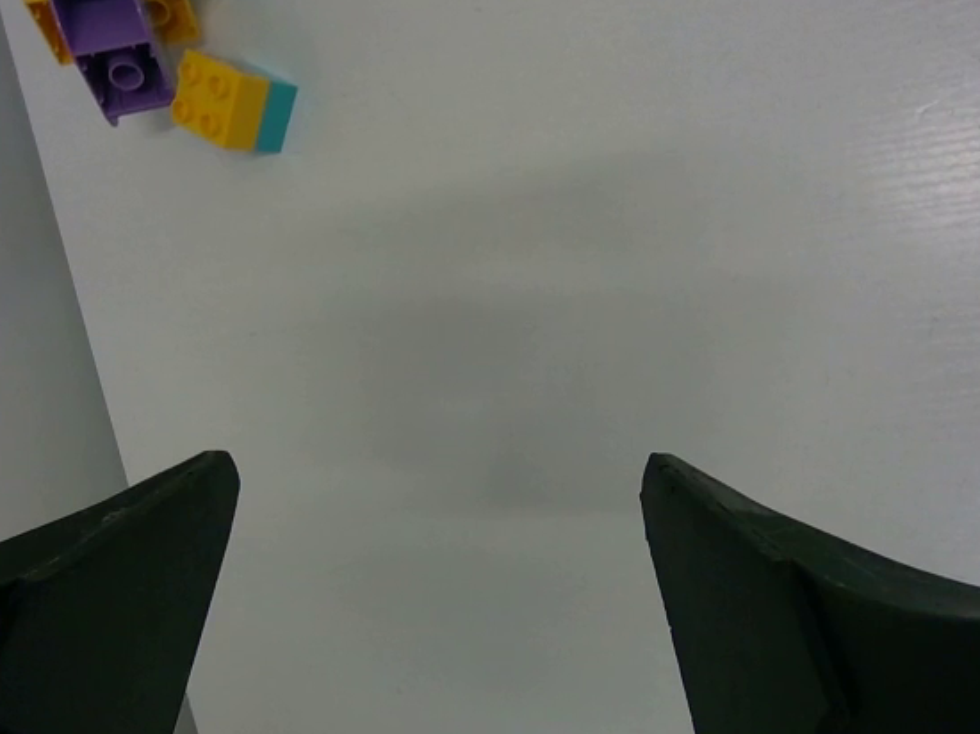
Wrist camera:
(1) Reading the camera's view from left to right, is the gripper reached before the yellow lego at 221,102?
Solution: no
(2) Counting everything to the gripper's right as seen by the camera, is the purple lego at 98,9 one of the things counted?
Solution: no
